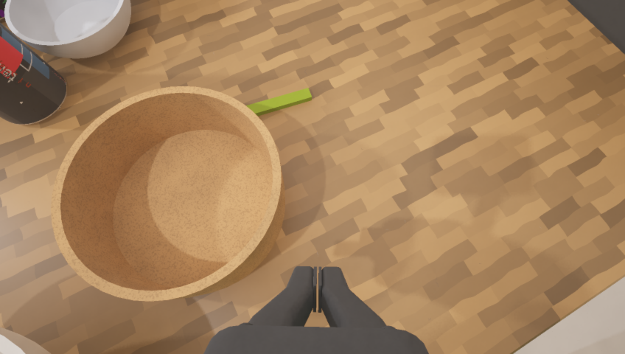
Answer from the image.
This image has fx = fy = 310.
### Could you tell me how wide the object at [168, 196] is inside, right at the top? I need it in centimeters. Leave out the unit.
11.6

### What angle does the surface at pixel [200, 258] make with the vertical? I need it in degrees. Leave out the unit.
90

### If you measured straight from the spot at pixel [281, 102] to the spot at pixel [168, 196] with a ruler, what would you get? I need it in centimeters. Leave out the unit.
11.1

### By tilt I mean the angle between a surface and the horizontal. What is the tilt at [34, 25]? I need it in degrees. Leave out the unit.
60

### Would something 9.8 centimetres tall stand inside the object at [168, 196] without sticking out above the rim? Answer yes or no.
No

